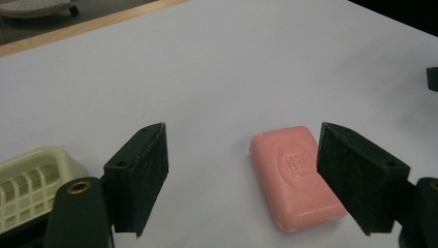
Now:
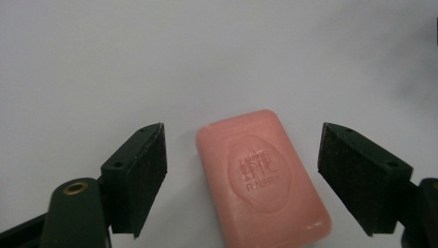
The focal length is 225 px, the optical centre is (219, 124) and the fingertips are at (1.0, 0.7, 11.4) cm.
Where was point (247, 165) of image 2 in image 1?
[291, 161]
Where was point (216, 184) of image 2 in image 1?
[269, 173]
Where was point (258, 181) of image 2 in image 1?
[299, 172]
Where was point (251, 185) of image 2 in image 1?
[294, 174]
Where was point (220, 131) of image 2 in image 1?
[270, 138]
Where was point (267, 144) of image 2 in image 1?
[304, 149]
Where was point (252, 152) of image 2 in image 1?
[294, 153]
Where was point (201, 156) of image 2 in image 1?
[255, 155]
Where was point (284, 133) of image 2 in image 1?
[315, 143]
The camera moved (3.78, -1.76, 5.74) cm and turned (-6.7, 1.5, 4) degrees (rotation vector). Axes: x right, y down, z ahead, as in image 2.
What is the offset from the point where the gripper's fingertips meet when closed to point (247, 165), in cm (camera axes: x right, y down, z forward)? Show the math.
In image 1: (291, 161)
Lens distortion: small
Without the rotation = (291, 161) rotated by (6.7, -1.5, -4) degrees = (285, 129)
Shift in x = 285 - 247 = 38 px
Pixels from centre = 285 - 219 = 66 px
Depth = (focal length * move right - pixels from centre * move ahead) / shift = (225 * 3.78 - 66 * 5.74) / 38 = (850.5 - 378.84) / 38 = 471.66 / 38 = 12.4 cm
Right of the camera = (x - centre x) * depth / focal length = (247 - 219) * 12.4 / 225 = 1.5 cm
Down from the camera = (y - centre y) * depth / focal length = (165 - 124) * 12.4 / 225 = 2.3 cm
From the fingertips = (right, down, depth) - fingertips = (1.5, 2.3, 12.4) - (1.0, 0.7, 11.4) = (0.5, 1.6, 1.0) cm
If I closed now, would that point be between the fingertips? maybe
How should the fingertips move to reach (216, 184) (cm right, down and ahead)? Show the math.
In image 1: (269, 173)
Lens distortion: small
Without the rotation = (269, 173) rotated by (6.7, -1.5, -4) degrees = (264, 143)
Shift in x = 264 - 216 = 48 px
Pixels from centre = 264 - 219 = 45 px
Depth = (focal length * move right - pixels from centre * move ahead) / shift = (225 * 3.78 - 45 * 5.74) / 48 = (850.5 - 258.3) / 48 = 592.2 / 48 = 12.3 cm
Right of the camera = (x - centre x) * depth / focal length = (216 - 219) * 12.3 / 225 = -0.2 cm
Down from the camera = (y - centre y) * depth / focal length = (184 - 124) * 12.3 / 225 = 3.3 cm
From the fingertips = (right, down, depth) - fingertips = (-0.2, 3.3, 12.3) - (1.0, 0.7, 11.4) = (-1.2, 2.6, 0.9) cm
If I closed now, would that point be between the fingertips? no
